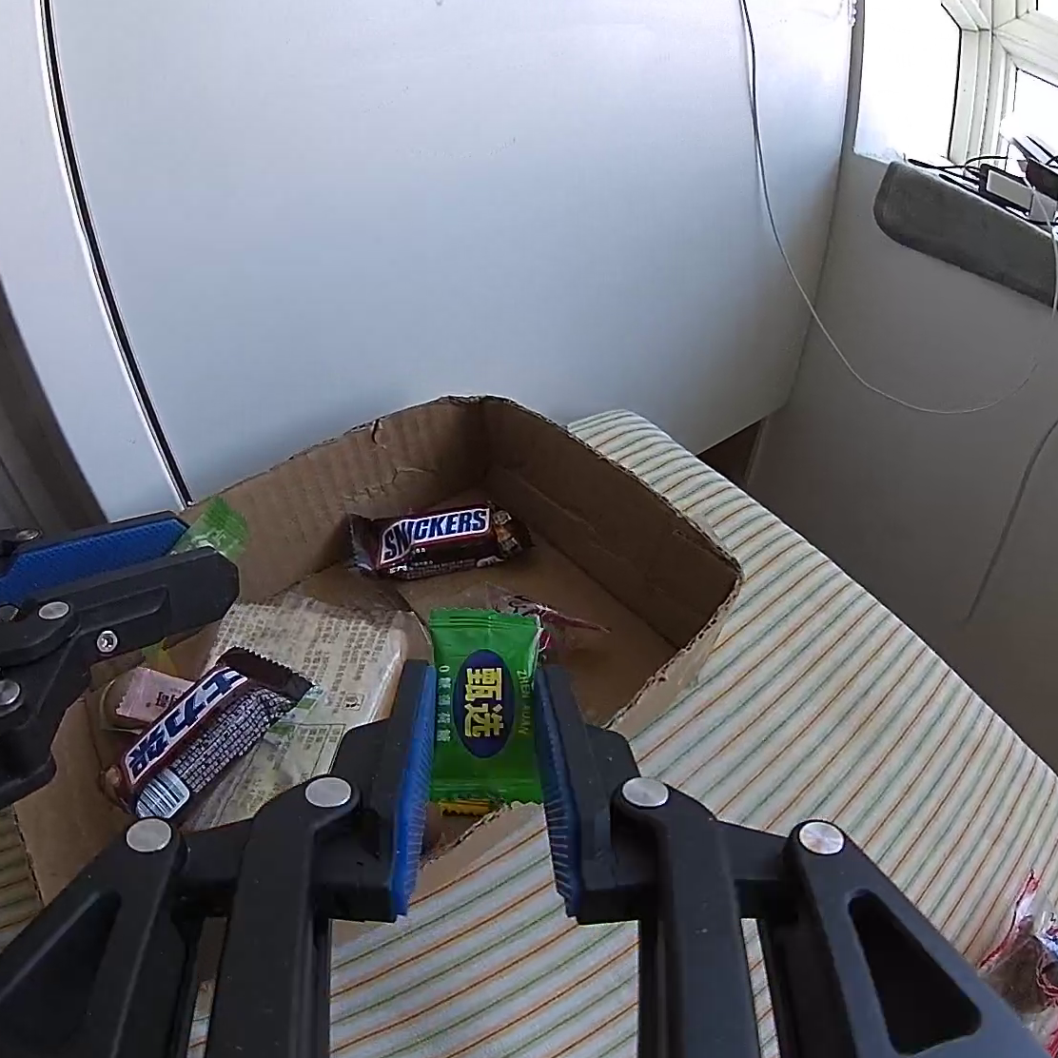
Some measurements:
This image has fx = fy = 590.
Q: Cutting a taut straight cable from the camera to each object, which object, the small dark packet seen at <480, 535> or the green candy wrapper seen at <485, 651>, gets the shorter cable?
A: The green candy wrapper
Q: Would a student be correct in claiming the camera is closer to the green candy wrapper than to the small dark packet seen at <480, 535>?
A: Yes
